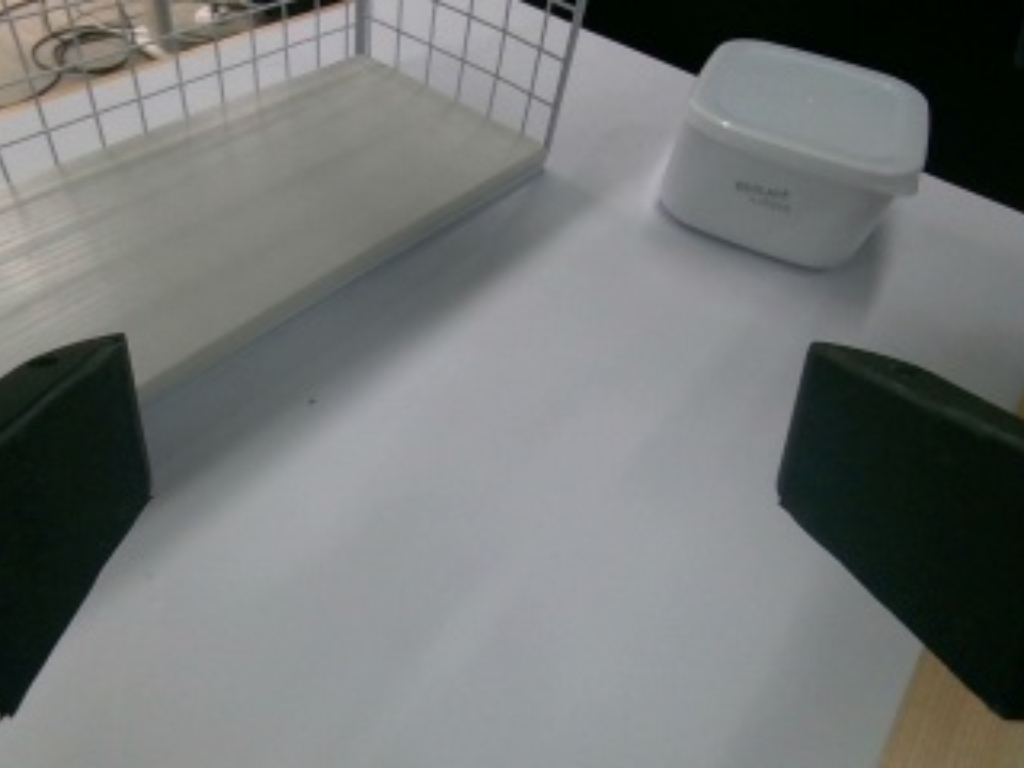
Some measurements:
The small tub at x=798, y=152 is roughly 11.0 cm across.
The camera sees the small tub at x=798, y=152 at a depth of 32.6 cm.
